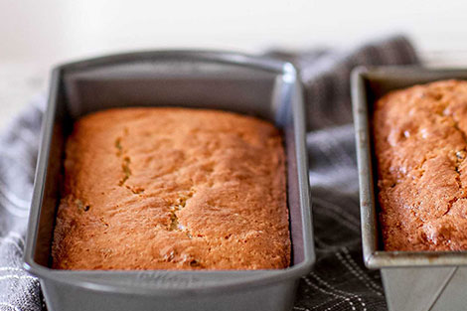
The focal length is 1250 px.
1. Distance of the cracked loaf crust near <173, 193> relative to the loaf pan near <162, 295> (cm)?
Close to 9.9cm.
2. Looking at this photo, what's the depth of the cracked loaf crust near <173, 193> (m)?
The depth is 0.665m.
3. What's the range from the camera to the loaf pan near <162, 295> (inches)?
About 22.8in from the camera.
